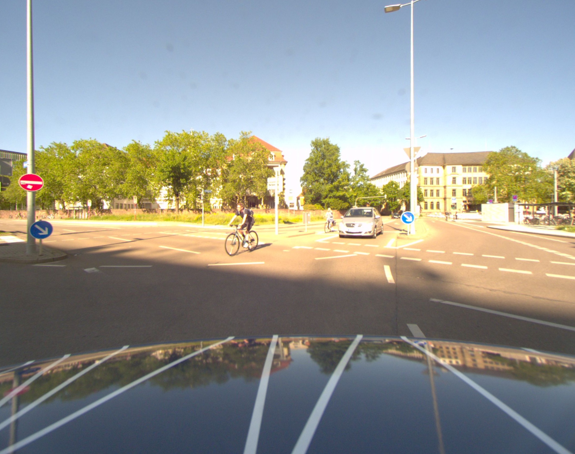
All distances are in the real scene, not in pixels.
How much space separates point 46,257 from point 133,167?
50311mm

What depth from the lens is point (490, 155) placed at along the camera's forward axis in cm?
7738

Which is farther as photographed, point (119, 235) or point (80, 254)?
point (119, 235)

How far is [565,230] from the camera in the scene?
1921 centimetres

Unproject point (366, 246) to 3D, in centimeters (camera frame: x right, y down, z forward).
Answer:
(314, 76, 1035)

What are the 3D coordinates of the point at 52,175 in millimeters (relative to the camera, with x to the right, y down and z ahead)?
(-50248, -10967, 50149)

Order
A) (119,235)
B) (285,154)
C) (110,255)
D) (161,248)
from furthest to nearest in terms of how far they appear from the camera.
(285,154) → (119,235) → (161,248) → (110,255)

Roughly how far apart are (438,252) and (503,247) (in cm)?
337

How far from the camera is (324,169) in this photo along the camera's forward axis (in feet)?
222

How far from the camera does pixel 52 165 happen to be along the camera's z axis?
50.2 m

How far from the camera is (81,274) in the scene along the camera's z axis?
636 centimetres

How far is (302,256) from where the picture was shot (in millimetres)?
8361

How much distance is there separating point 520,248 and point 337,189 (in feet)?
180

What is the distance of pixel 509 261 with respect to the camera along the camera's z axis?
7.63 metres

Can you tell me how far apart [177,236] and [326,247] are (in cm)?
986

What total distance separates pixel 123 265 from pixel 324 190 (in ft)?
213

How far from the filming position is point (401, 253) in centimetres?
886

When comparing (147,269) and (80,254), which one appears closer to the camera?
(147,269)

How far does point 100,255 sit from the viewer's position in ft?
29.2

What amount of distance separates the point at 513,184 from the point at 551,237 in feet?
250

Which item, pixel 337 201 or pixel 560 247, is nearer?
pixel 560 247

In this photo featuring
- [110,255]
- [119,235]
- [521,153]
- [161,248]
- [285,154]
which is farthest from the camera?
[521,153]

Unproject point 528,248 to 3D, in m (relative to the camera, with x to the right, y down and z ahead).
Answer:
(9.33, 0.79, 10.23)
